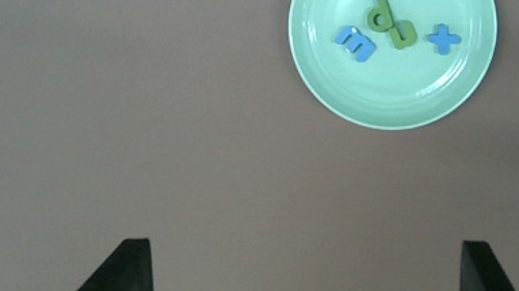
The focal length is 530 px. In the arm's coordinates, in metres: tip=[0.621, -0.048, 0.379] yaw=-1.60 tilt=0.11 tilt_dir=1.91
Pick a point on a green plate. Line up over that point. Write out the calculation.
Green plate: pixel (348, 94)
Where the gripper would land: (366, 85)
Offset right in the image ≈ -0.018 m
Offset up in the image ≈ -0.008 m
Image right, in the arm's axes = (cos(yaw), sin(yaw)) = (cos(-1.60), sin(-1.60)) = (-0.029, -1.000)
Image up, in the arm's axes = (-sin(yaw), cos(yaw)) = (1.000, -0.029)
Move = offset right × image right + offset up × image up = -0.018 × (-0.029, -1.000) + (-0.008) × (1.000, -0.029) = (-0.007, 0.018) m
New position = tip + move = (0.621, -0.048) + (-0.007, 0.018) = (0.614, -0.030) m
Length of the move = √((-0.007)² + 0.018²) = 0.019 m
Lined up to begin with (within 0.02 m)? 0.019 < 0.02, so yes
